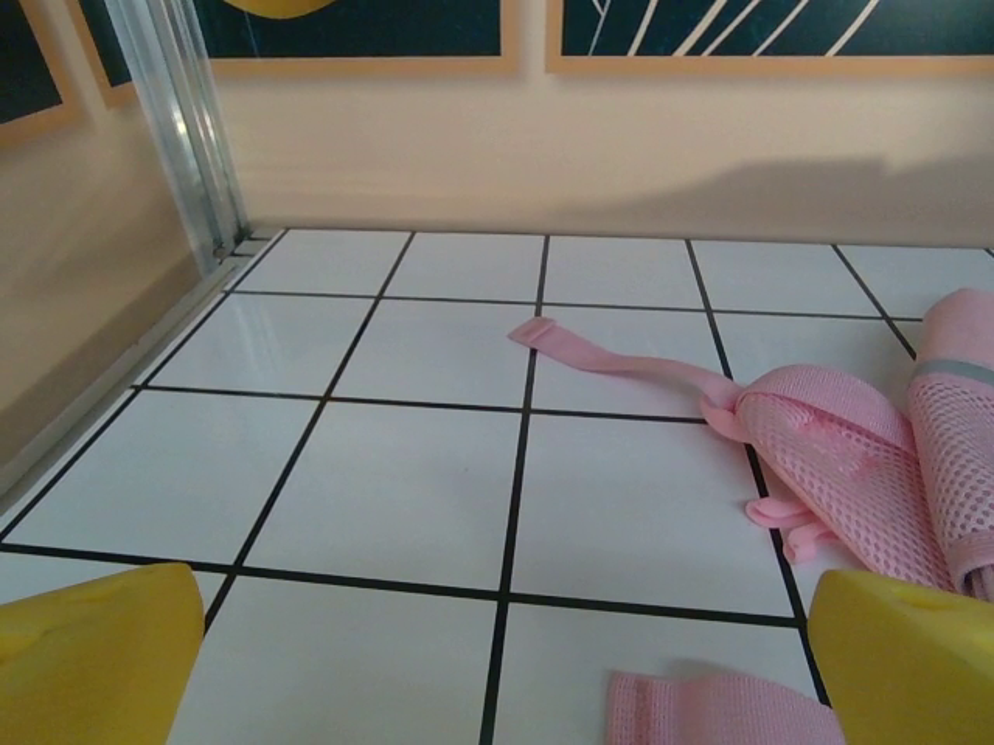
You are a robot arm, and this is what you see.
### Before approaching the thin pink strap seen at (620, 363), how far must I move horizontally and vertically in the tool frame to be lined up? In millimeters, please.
In the gripper's own frame, pointing the fingers straight at the thin pink strap seen at (620, 363) calls for a shift of 62 mm right and 63 mm down.

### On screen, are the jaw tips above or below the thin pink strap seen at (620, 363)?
The jaw tips appear below the thin pink strap seen at (620, 363) in the picture.

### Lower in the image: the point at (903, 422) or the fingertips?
In the image, the fingertips appear lower than the point at (903, 422).

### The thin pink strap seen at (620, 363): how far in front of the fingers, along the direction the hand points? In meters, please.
Along where the gripper points, the separation between its tips and the thin pink strap seen at (620, 363) is 0.218 m.

